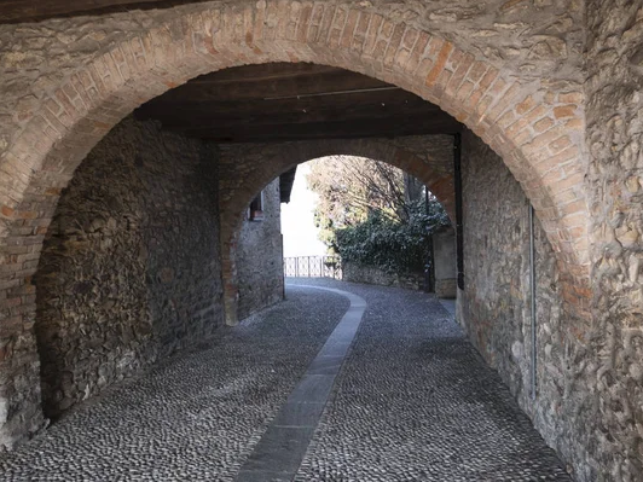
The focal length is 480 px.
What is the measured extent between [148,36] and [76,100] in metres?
0.68

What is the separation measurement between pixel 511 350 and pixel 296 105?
342 centimetres

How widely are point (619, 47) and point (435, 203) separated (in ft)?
34.2

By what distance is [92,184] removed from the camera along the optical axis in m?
4.89

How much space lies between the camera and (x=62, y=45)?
3275 mm

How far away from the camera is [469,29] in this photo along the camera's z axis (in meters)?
2.71

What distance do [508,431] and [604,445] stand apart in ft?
4.00

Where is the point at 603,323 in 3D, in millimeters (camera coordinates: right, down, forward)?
(1447, 422, 2497)

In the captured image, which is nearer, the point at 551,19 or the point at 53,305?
the point at 551,19

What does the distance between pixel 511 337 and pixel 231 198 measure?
540 centimetres

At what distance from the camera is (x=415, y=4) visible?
2770 millimetres

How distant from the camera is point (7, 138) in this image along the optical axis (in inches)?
133

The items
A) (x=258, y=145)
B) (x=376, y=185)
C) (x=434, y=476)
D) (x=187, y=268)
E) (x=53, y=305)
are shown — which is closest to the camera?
(x=434, y=476)

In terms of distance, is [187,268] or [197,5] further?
[187,268]

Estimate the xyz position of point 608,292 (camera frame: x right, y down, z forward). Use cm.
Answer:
(142, 26, 242)

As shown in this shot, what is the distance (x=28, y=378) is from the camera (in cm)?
375

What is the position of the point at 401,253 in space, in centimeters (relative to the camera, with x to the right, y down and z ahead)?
(221, 33, 1332)

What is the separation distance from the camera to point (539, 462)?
10.5ft

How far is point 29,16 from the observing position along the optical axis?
125 inches

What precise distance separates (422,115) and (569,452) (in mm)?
4145

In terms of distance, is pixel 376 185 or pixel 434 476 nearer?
pixel 434 476

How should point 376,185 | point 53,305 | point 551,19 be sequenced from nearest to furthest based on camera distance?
point 551,19 < point 53,305 < point 376,185

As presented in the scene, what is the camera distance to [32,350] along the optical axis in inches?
150
